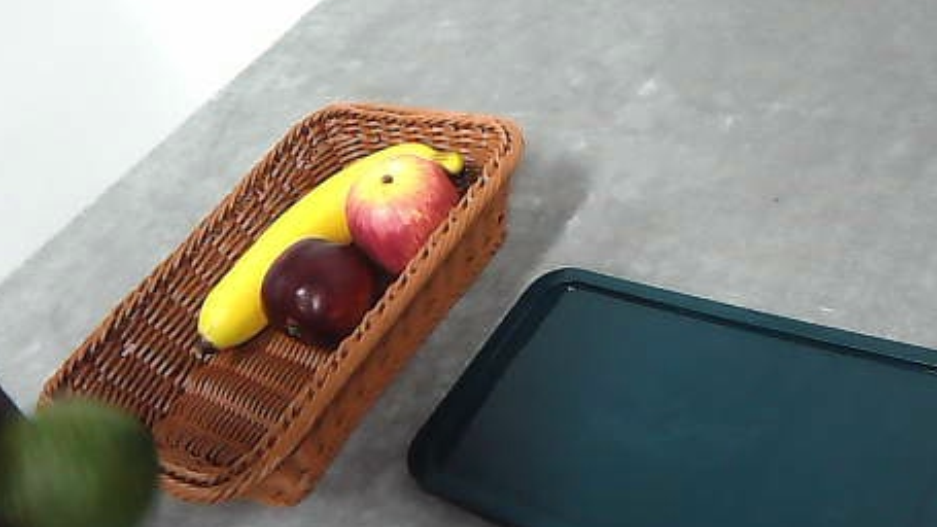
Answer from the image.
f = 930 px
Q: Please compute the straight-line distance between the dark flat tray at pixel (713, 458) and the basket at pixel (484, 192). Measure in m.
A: About 0.207 m, straight-line.
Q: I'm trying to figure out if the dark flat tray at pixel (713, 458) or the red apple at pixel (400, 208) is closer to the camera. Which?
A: The dark flat tray, it seems.
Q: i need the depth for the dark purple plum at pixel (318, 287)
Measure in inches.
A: Around 20.7 in.
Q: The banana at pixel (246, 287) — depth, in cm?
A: I'd say 56.3 cm.
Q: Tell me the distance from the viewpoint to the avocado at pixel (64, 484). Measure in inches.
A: Roughly 11.1 in from the viewpoint.
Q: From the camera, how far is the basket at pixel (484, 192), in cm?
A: It's 53.6 cm away.
